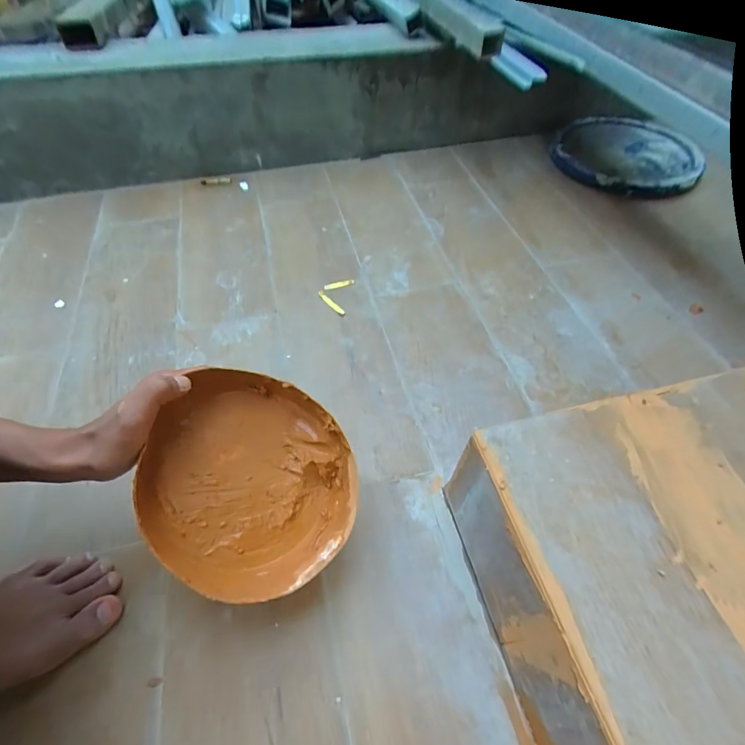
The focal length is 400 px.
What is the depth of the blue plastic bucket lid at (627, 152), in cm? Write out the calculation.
Edge pixels: (551, 141), (703, 171)
Real size ≈ 34.9 cm
Size in pixels = sqrt((703 - 551)^2 + (171 - 141)^2) = 155 px
Distance = focal length * real size / size in pixels = 400 * 34.9 / 155 = 90.1 cm
